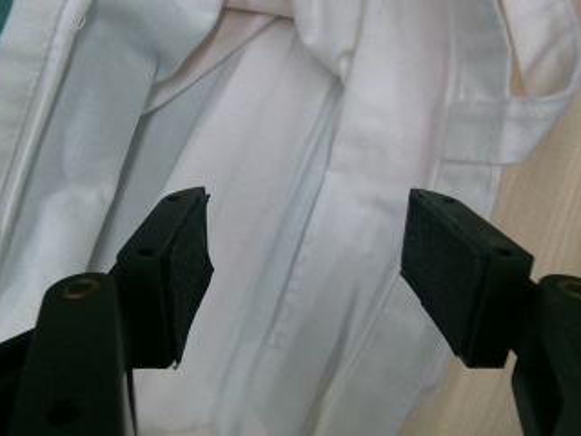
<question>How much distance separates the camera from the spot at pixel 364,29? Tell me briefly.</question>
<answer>Roughly 0.179 meters.</answer>
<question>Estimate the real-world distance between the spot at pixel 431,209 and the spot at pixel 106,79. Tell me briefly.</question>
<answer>Around 0.156 meters.</answer>
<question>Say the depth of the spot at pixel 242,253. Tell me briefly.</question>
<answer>About 0.204 meters.</answer>
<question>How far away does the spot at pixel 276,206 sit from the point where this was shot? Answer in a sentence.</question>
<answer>The camera is 0.205 meters from the spot at pixel 276,206.</answer>
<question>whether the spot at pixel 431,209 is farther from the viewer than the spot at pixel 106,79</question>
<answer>No.</answer>
